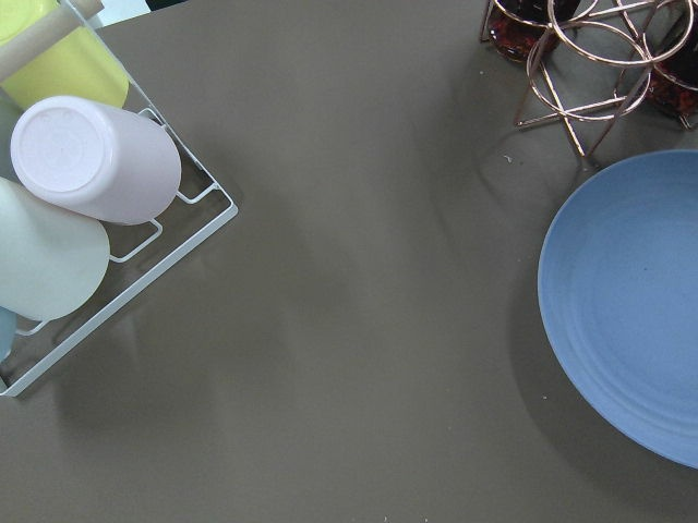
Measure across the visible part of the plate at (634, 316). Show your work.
True size ≈ 19.0 cm
Edges: (617, 162), (617, 428)
Size in the image = 428 − 162 = 266 px
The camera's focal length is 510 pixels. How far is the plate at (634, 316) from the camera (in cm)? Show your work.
Distance = focal length × true size ÷ size in the image = 510 × 19.0 ÷ 266 = 36.4 cm
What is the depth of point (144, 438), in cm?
37.2
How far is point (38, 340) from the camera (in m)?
0.401
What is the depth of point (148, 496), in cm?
36.0
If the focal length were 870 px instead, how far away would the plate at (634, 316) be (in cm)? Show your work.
Distance = focal length × true size ÷ size in the image = 870 × 19.0 ÷ 266 = 62.1 cm
